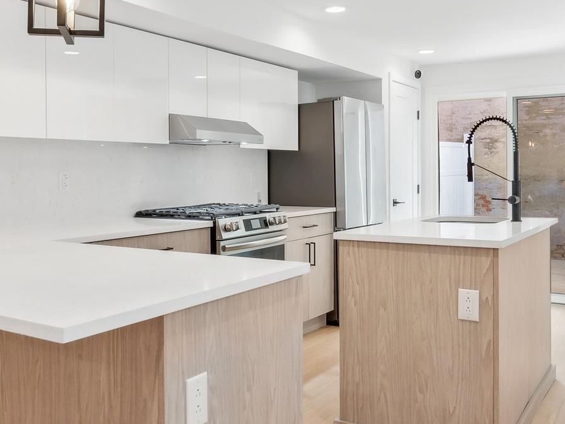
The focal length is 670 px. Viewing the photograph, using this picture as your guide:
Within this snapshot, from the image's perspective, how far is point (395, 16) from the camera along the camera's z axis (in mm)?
4564

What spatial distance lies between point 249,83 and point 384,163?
5.42ft

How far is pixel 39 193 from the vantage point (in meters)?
3.46

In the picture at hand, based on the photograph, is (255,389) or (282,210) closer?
(255,389)

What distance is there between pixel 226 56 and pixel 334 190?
55.4 inches

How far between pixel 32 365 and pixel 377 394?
64.9 inches

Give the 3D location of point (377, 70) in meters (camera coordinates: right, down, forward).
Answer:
(0.80, -1.21, 5.70)

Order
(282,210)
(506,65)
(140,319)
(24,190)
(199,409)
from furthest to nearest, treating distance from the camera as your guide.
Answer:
(506,65) → (282,210) → (24,190) → (199,409) → (140,319)

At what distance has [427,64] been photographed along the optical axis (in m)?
6.63

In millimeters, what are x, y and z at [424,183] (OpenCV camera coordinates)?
(1387, -292, 6744)

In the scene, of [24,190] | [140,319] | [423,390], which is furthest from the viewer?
[24,190]

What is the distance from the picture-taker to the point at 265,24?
164 inches

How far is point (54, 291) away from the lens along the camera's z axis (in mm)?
1507

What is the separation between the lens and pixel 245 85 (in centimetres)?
462

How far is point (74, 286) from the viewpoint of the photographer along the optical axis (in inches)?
61.8

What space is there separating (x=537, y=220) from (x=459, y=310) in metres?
1.15

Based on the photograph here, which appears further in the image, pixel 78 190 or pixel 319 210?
pixel 319 210

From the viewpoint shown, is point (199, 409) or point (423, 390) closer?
point (199, 409)

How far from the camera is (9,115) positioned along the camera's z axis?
294cm

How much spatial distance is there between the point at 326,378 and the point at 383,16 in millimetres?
2420

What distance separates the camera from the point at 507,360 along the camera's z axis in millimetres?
2787

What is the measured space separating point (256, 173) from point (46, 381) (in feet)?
12.5

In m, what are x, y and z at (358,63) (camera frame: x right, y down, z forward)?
(0.60, -1.20, 5.38)
